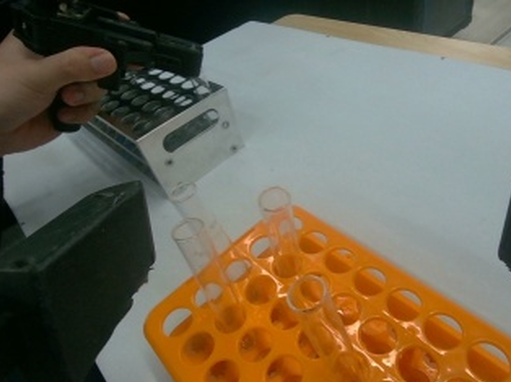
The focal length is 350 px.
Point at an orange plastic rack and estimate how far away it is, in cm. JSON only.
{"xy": [432, 348], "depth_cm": 16.8}
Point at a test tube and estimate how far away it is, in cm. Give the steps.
Pixel: (189, 234)
Edges: (197, 280), (222, 268)
Size in the image = sqrt((222 - 197)**2 + (280 - 268)**2) = 28 px
Real size ~ 1.3 cm
Distance = focal length * real size / size in the image = 350 * 1.3 / 28 = 16.2 cm
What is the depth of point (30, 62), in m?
0.27
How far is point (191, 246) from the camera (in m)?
0.15
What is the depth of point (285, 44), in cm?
57.7
